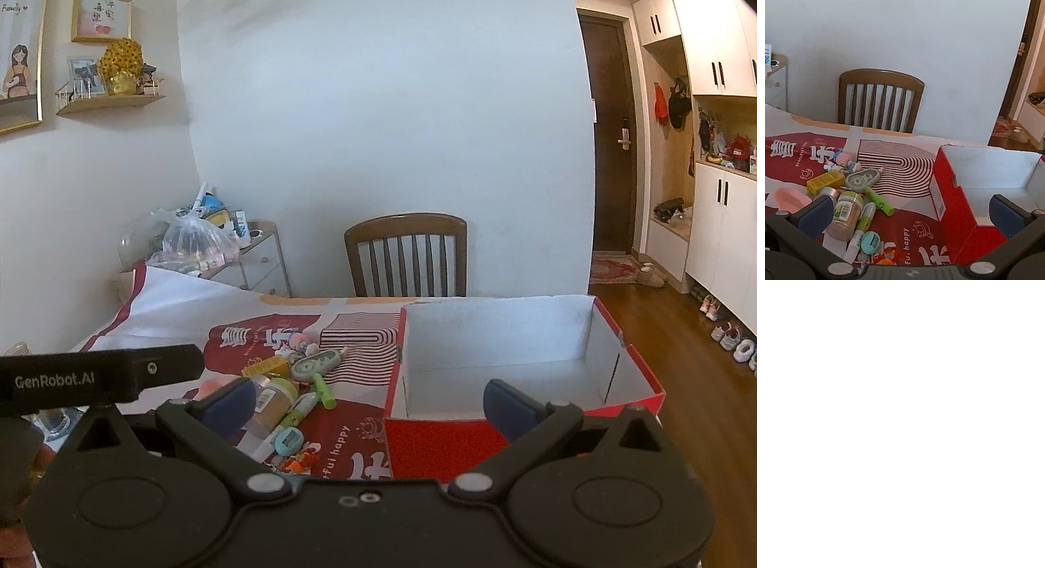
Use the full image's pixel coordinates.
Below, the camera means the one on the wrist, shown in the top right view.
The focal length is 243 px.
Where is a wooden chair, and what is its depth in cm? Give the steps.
Location: (880, 100)
Edge pixels: (838, 93), (919, 105)
Size in the image = sqrt((919 - 838)**2 + (105 - 93)**2) = 82 px
Actual size ~ 44.9 cm
Depth = focal length * actual size / size in the image = 243 * 44.9 / 82 = 133.1 cm
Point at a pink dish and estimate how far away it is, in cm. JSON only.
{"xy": [791, 197], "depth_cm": 39.3}
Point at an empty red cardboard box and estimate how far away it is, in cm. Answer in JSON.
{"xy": [958, 208], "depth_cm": 37.4}
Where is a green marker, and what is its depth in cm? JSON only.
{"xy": [878, 201], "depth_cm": 44.2}
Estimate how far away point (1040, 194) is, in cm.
52.6
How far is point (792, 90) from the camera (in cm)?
125.5
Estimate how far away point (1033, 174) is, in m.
0.57
